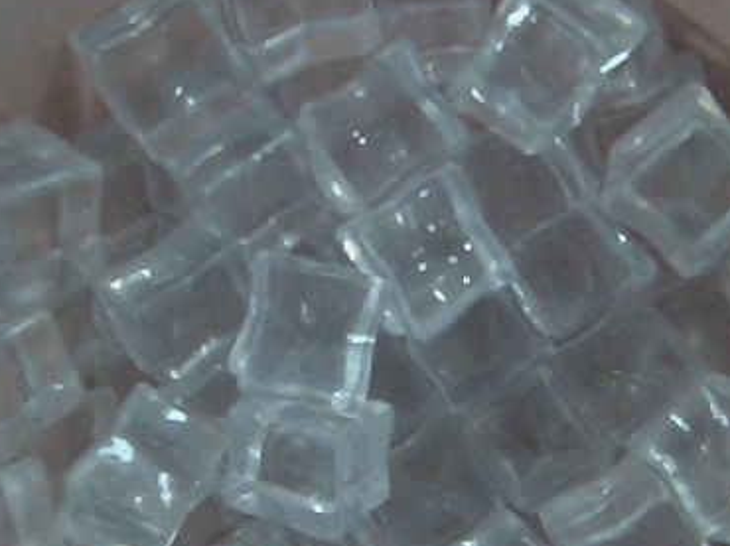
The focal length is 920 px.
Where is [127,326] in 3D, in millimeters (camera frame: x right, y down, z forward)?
(-42, 9, 161)

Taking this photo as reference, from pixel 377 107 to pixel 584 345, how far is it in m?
0.058

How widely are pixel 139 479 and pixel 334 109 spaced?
7.3cm

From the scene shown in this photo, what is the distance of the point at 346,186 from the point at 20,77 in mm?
58

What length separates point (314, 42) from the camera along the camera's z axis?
163 millimetres

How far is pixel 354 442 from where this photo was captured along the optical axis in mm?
156

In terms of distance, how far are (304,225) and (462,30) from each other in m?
0.044

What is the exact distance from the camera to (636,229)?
169 mm

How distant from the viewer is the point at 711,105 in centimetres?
16.6

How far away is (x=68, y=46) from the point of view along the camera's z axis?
15.6 cm

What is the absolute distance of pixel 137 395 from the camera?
0.510ft

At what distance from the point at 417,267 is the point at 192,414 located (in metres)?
0.047

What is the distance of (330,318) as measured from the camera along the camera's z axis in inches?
6.19

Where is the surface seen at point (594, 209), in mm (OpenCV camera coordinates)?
(41, -11, 169)

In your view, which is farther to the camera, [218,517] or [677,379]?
[677,379]

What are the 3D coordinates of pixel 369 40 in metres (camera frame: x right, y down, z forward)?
(0.001, -0.041, 0.165)

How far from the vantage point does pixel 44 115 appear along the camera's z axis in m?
0.158

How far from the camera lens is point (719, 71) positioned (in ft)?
0.593

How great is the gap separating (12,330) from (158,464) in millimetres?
33
